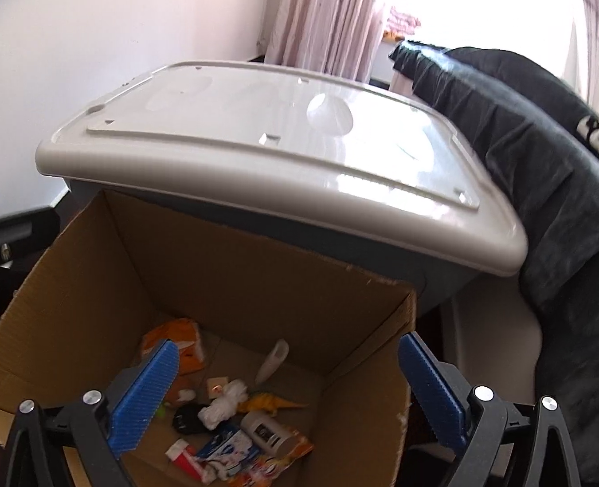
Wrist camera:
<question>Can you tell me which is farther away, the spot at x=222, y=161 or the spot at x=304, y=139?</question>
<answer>spot at x=304, y=139</answer>
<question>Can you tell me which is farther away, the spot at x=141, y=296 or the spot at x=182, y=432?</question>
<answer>spot at x=141, y=296</answer>
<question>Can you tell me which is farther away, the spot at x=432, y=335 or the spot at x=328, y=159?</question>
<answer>spot at x=432, y=335</answer>
